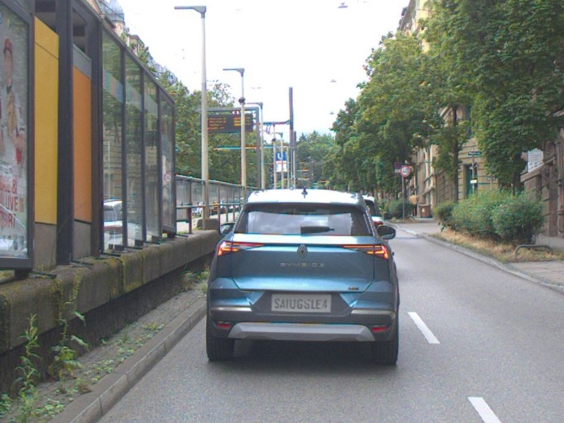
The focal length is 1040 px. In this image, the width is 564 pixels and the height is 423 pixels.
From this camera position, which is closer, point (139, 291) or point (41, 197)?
point (41, 197)

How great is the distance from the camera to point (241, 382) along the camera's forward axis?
28.1ft

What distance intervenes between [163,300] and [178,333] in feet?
7.58

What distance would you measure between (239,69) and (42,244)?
21761 mm

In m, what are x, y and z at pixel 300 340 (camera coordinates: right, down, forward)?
(0.15, 1.01, 8.52)

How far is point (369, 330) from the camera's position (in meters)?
8.58

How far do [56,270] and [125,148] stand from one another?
3.17 m

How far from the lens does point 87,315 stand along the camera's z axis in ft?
25.5

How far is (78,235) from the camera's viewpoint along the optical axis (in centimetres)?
911

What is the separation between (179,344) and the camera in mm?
10529

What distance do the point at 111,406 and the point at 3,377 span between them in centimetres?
94

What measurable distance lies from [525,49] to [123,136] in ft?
60.1

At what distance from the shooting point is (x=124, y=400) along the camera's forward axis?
7.63m

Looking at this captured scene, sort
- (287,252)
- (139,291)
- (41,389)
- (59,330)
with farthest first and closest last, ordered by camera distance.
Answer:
1. (139,291)
2. (287,252)
3. (59,330)
4. (41,389)

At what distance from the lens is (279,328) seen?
851 centimetres

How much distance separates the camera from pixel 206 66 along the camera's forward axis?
65.6 ft

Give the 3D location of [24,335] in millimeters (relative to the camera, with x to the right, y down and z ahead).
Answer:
(-1652, 760, 6694)

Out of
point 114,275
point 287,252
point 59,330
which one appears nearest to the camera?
point 59,330

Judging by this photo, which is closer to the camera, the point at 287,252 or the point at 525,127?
the point at 287,252

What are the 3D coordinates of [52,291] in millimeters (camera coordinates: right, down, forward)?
(-1641, 545, 7450)

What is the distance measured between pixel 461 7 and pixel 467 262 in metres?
5.94

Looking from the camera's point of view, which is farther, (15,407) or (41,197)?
(41,197)

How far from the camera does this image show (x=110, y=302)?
9411 millimetres
